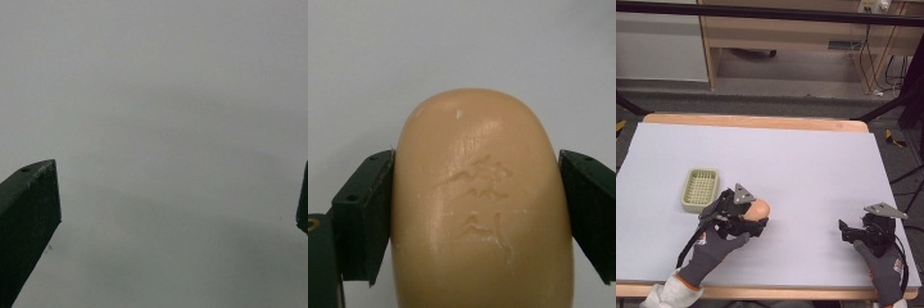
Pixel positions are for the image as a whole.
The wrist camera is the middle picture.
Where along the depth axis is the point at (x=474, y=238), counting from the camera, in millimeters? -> Maybe 73 mm.
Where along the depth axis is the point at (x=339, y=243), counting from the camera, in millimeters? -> Maybe 67 mm.
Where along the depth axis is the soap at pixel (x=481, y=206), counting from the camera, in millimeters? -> Maybe 76 mm.
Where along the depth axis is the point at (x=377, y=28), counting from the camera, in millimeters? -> Maybe 230 mm.
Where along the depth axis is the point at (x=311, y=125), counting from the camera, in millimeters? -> Maybe 183 mm.
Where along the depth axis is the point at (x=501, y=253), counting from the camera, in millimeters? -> Maybe 72 mm.
